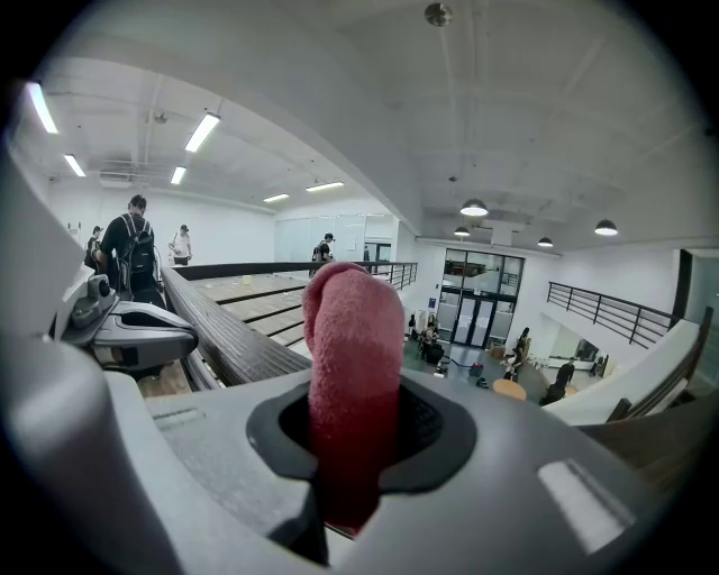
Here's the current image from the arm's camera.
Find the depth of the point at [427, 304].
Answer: approximately 7.00 meters
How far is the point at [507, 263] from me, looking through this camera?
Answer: approximately 5.70 meters
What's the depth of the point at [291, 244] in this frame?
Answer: approximately 5.99 meters
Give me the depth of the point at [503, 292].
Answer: approximately 5.86 meters
